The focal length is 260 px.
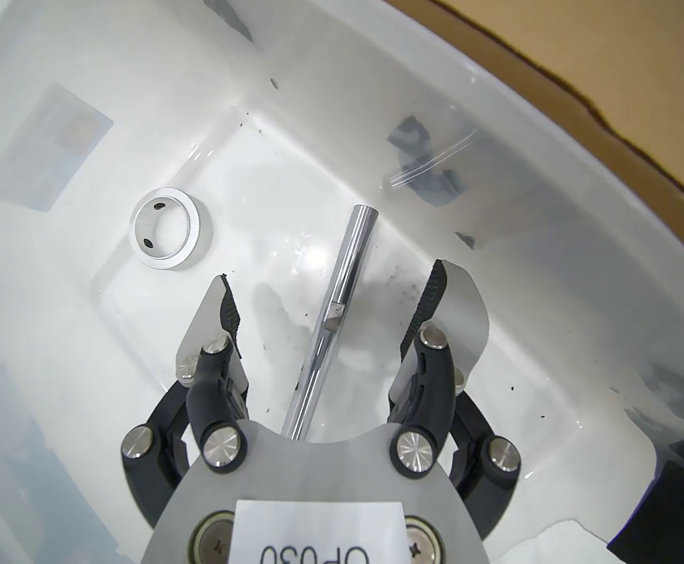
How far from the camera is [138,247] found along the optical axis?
158 millimetres

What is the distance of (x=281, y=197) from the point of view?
151 mm

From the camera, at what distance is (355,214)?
142 mm

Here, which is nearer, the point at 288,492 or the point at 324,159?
the point at 288,492

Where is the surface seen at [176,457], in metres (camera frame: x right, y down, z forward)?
(-0.041, 0.046, 0.069)

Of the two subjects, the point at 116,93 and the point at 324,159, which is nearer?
the point at 324,159

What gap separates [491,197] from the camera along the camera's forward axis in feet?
0.218

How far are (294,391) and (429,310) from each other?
0.325ft

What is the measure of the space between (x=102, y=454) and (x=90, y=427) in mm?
21

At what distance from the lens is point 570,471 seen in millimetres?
124

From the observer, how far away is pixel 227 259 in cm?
15.7

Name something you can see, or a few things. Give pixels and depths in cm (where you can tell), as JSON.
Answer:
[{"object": "silver ring", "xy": [165, 229]}, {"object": "thin metal rod", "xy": [360, 224], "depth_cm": 14.2}]

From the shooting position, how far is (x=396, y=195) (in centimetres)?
11.6

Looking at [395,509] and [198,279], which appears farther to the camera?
[198,279]

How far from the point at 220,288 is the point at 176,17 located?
0.203 m

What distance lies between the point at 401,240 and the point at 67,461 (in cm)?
28.0

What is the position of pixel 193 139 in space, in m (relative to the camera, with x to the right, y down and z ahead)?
(-0.085, -0.091, 0.160)

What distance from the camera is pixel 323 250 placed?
147 millimetres
